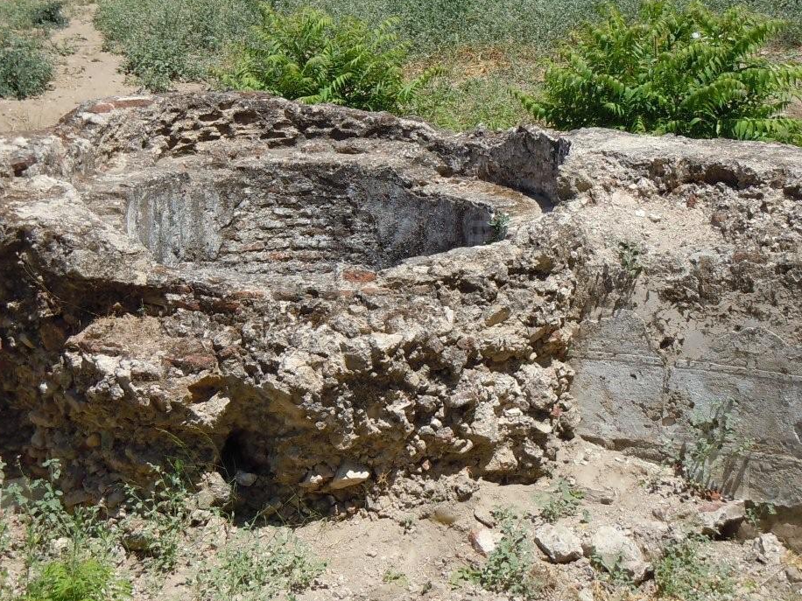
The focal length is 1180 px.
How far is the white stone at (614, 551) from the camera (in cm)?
454.7
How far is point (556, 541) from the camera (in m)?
4.547
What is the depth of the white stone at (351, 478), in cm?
460.5
